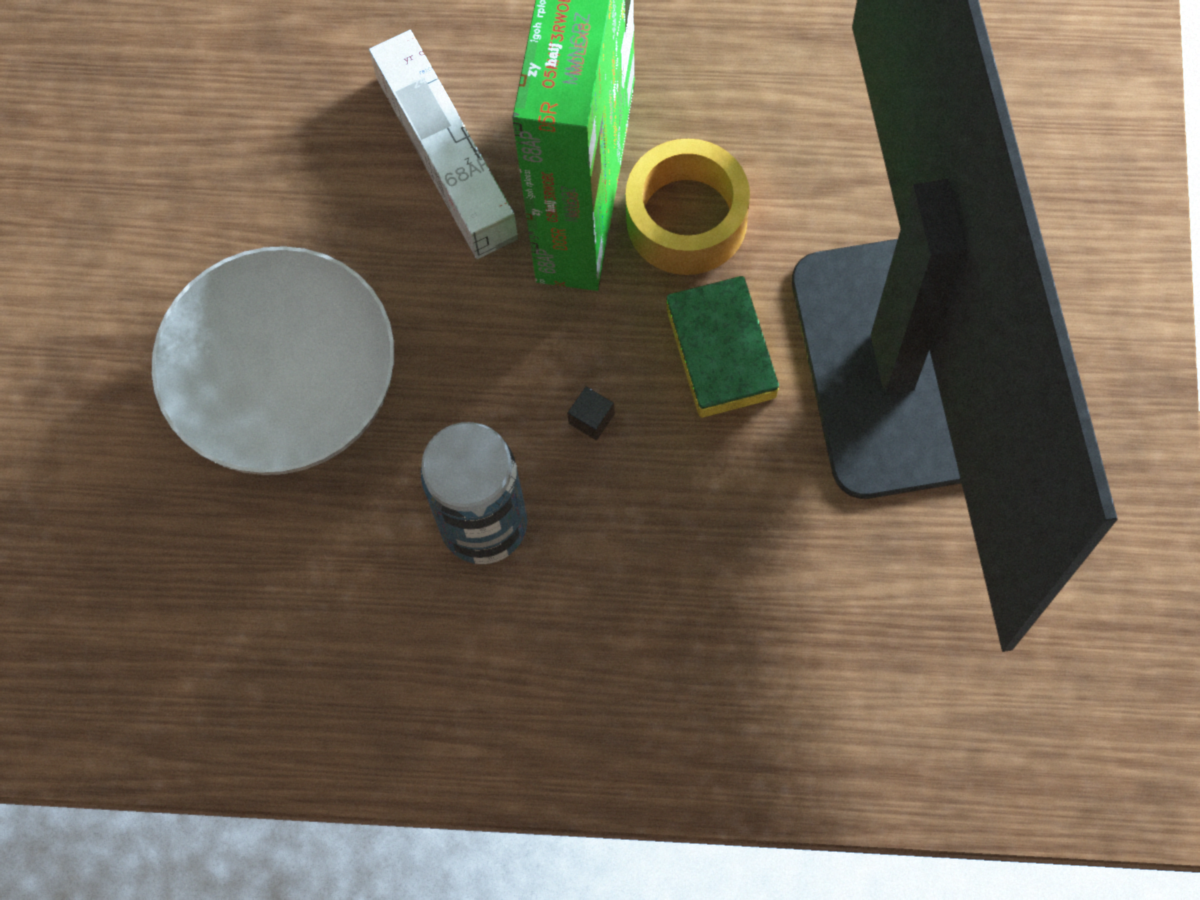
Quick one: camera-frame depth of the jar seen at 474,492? ~1.37 m
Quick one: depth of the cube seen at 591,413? ~1.52 m
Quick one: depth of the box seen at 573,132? ~1.32 m
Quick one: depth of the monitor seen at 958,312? ~1.34 m
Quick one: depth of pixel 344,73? ~1.66 m
